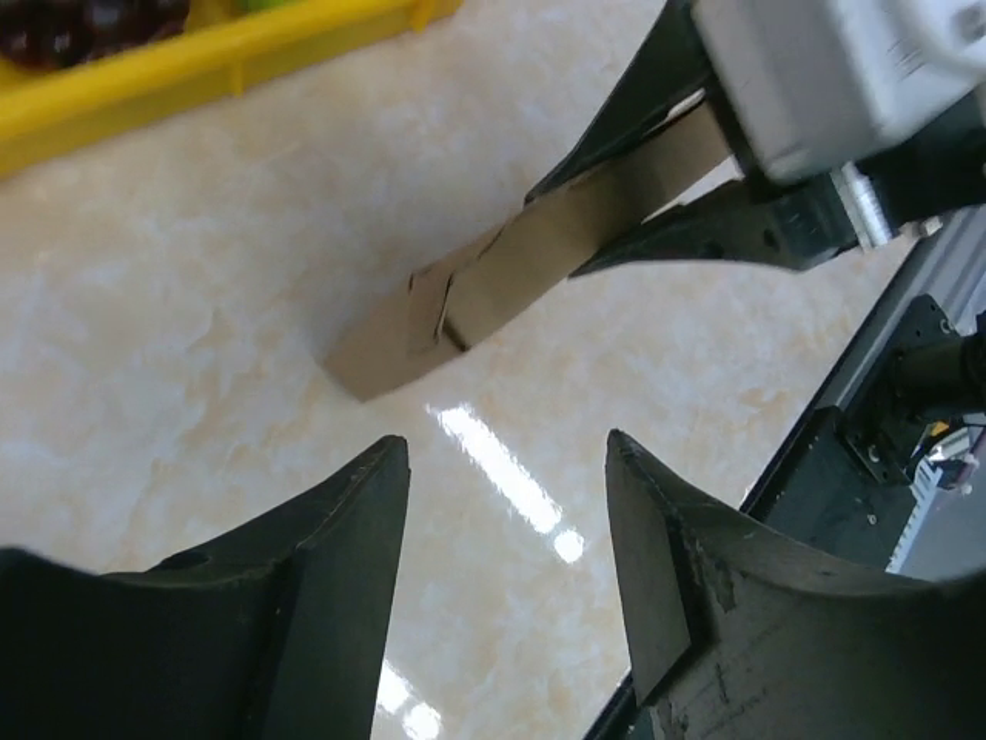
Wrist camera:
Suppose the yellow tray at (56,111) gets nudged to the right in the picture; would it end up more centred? yes
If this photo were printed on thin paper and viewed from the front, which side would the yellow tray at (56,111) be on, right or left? left
